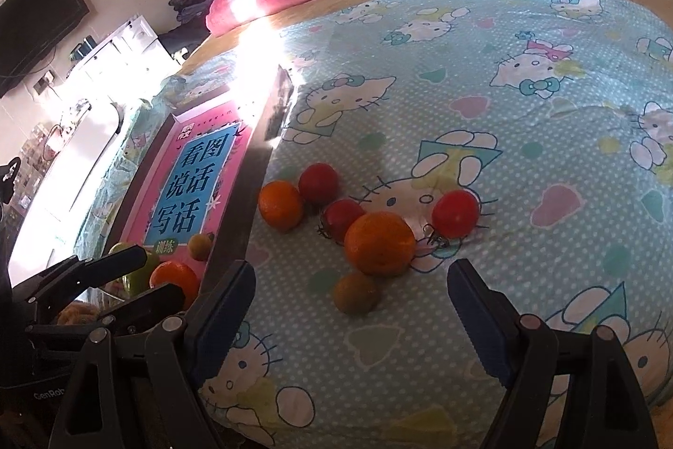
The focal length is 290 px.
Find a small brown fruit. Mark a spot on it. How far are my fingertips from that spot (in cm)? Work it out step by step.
Where the fingertips would meet: at (355, 265), depth ≈ 12.9 cm
Small brown fruit: at (357, 292), depth ≈ 15.8 cm
Forward = object depth - fingertip depth = 15.8 - 12.9 = 2.9 cm
Right of the fingertips ≈ 0.1 cm
Down from the fingertips ≈ 2.5 cm
Distance = √(forward² + right² + down²) = √(2.9² + 0.1² + 2.5²) = 3.8 cm
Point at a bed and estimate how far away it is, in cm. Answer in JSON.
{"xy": [545, 148], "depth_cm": 17.7}
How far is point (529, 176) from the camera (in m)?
0.17
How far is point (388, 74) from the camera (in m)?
0.30
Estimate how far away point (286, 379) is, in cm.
14.9
